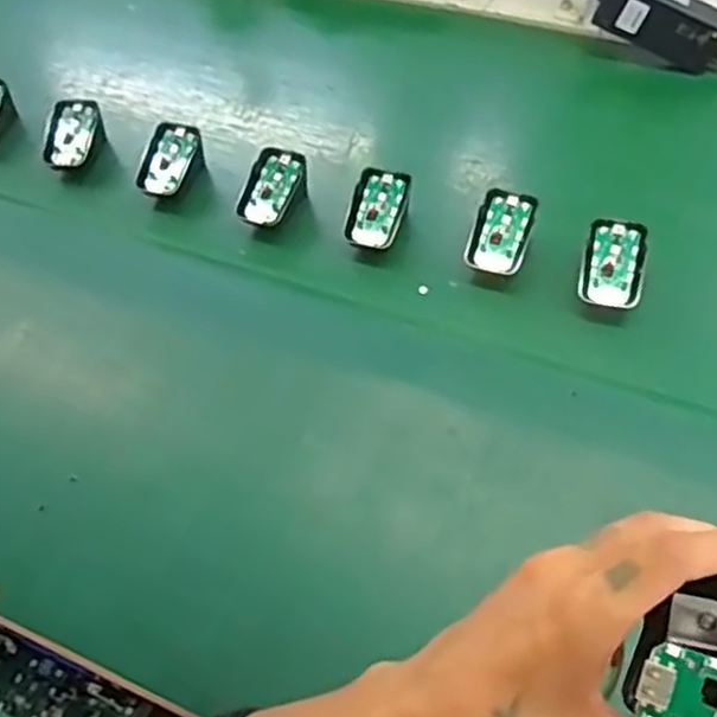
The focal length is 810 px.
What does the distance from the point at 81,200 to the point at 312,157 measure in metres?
0.212

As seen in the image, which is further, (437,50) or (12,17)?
(12,17)

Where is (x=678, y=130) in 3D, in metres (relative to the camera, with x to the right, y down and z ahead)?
(0.309, -0.220, 0.767)

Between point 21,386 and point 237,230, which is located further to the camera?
point 237,230

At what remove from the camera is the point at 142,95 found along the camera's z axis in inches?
32.82

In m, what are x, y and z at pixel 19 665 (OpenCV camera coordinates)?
(-0.248, 0.225, 0.609)

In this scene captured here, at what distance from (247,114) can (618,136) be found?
0.365 metres

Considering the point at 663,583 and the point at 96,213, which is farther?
the point at 96,213

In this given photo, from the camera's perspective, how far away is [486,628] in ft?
1.005

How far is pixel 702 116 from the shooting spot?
2.492 ft

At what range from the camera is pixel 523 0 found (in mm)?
834

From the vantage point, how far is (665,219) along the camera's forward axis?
68.3cm

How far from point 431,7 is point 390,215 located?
34.4 centimetres

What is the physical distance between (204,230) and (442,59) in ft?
1.170

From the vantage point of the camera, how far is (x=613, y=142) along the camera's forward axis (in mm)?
794

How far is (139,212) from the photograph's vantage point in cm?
72.5

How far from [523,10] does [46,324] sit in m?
0.565

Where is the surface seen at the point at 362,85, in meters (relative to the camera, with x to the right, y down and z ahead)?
(0.005, -0.310, 0.922)

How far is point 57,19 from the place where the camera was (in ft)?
4.534

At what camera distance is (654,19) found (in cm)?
72.2

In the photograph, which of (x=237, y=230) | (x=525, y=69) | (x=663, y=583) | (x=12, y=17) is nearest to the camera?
(x=663, y=583)

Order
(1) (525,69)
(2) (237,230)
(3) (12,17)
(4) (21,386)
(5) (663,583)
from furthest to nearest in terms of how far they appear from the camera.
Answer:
(3) (12,17) > (1) (525,69) > (2) (237,230) > (4) (21,386) > (5) (663,583)

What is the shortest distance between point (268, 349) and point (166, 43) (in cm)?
60.8
